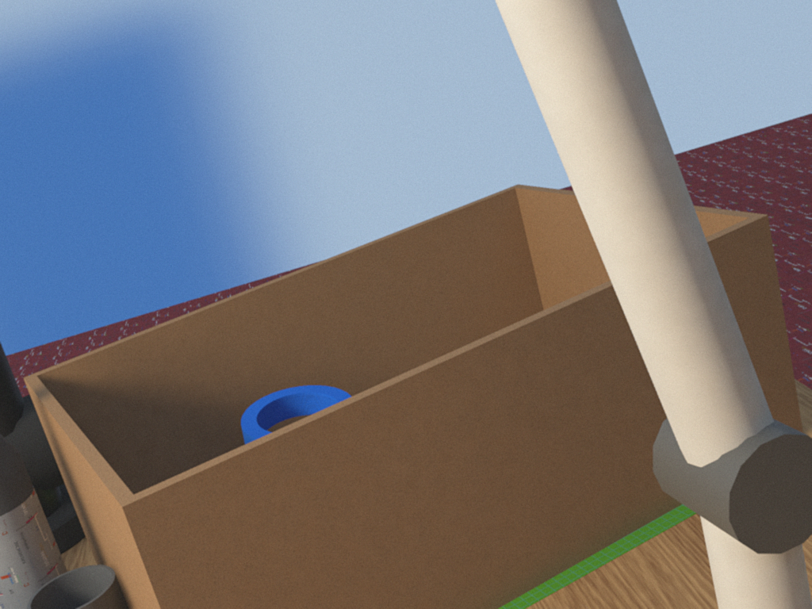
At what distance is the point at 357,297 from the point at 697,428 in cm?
64.2

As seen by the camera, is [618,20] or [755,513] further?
[755,513]

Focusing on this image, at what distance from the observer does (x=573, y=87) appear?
22.56 inches

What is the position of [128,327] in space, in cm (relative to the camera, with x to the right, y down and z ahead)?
(-135.9, 11.5, 549.6)

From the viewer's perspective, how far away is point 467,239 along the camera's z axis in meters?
1.302

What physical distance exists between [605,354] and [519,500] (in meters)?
0.140

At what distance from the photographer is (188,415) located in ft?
3.865

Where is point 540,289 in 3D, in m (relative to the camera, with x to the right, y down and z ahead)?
(0.163, -0.019, 1.357)

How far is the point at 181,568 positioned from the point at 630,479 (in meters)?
0.394

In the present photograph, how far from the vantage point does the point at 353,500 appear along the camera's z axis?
838 millimetres

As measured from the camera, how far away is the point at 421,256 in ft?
4.191

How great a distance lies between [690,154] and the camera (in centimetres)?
587.5

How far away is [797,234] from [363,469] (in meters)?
3.800

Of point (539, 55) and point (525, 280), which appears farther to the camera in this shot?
point (525, 280)

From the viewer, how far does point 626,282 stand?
2.039 ft

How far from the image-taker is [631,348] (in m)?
0.939

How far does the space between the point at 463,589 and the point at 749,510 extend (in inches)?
12.38

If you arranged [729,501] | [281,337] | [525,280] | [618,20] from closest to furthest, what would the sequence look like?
[618,20] → [729,501] → [281,337] → [525,280]

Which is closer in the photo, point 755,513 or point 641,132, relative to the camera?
point 641,132

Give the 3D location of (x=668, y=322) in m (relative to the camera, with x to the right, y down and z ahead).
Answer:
(0.145, 0.010, 0.622)

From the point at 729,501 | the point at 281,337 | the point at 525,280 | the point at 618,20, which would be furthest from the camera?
the point at 525,280

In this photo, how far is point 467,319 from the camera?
1.320m

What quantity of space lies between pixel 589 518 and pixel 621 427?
0.081 metres
